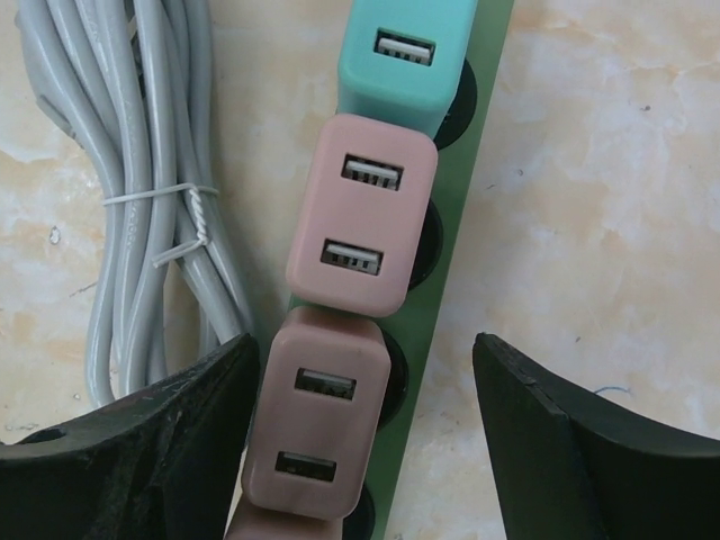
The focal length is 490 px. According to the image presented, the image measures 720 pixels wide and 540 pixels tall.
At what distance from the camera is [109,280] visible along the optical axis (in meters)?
0.150

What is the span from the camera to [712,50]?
0.179 m

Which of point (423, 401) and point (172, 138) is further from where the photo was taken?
point (423, 401)

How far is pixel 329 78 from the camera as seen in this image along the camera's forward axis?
0.579 ft

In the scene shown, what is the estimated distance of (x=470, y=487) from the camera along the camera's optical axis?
0.590ft

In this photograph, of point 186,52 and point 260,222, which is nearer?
point 186,52

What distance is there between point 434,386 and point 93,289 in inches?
5.02

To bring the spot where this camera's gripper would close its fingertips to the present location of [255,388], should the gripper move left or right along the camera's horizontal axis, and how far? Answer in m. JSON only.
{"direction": "left", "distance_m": 0.033}

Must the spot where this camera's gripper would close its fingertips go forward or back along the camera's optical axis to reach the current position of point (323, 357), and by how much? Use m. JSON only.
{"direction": "back", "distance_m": 0.048}

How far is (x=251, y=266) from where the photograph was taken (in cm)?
17.7

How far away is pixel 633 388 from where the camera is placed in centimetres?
18.0

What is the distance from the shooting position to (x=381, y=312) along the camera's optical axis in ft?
0.335

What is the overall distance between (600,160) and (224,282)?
0.143m

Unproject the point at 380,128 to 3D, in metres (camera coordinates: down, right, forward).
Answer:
(-0.029, 0.004, 0.100)

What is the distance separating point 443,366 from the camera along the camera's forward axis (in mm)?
179

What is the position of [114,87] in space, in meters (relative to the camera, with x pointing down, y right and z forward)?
(-0.052, -0.070, 0.142)

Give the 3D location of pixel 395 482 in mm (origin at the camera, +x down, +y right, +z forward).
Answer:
(68, 11, 154)

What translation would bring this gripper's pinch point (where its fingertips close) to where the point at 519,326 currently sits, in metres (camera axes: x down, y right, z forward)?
(0.000, 0.057, 0.030)

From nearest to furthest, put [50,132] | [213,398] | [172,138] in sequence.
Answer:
1. [213,398]
2. [172,138]
3. [50,132]

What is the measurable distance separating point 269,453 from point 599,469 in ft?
0.211

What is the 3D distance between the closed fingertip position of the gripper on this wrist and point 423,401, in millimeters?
46

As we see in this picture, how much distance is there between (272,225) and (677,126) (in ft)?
0.517

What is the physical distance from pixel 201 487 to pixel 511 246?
130 millimetres

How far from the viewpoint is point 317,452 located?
10.2cm

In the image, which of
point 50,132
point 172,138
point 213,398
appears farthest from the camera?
point 50,132

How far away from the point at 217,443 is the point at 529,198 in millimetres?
134

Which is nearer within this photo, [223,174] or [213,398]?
[213,398]
